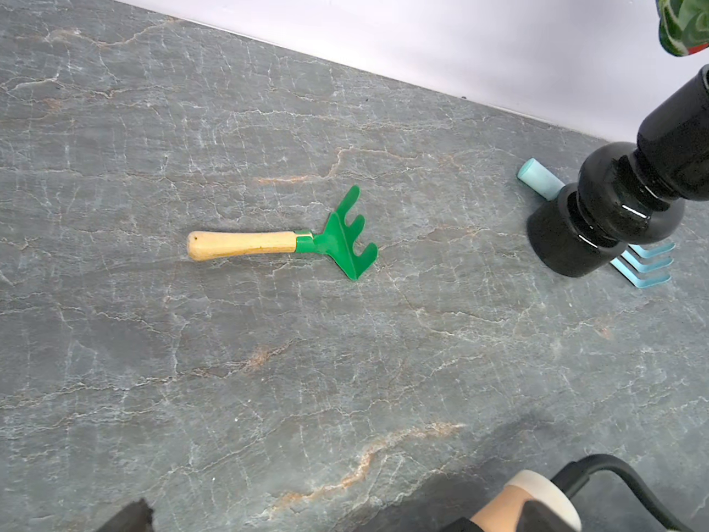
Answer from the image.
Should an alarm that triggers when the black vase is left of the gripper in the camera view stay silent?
Yes.
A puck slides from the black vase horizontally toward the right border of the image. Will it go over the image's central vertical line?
No.
